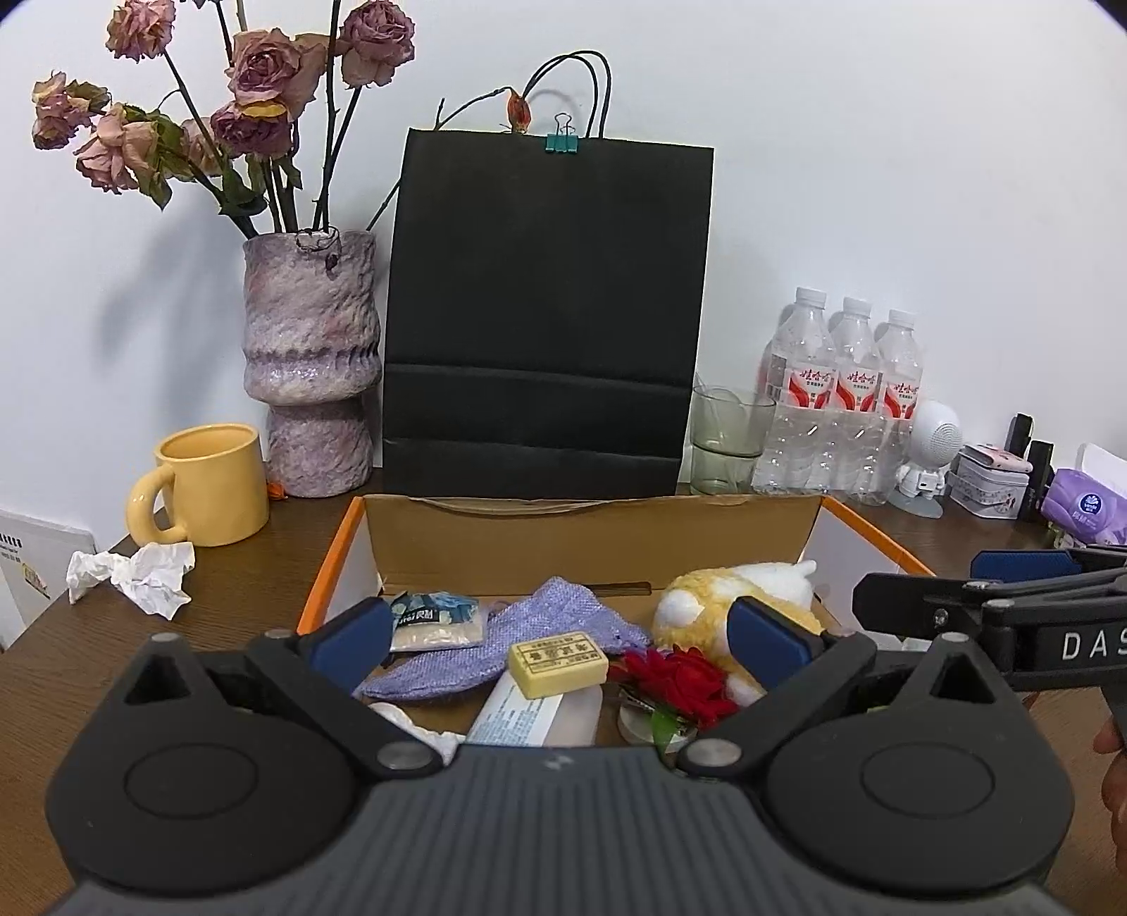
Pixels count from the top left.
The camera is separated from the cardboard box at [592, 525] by 33cm.
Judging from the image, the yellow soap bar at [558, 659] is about 4cm long.
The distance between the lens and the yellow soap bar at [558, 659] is 18cm.
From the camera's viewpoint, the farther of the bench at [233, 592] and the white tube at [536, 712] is the bench.
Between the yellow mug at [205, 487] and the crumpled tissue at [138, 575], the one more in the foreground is the crumpled tissue.
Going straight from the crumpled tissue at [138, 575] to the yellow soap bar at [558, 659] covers 31cm.
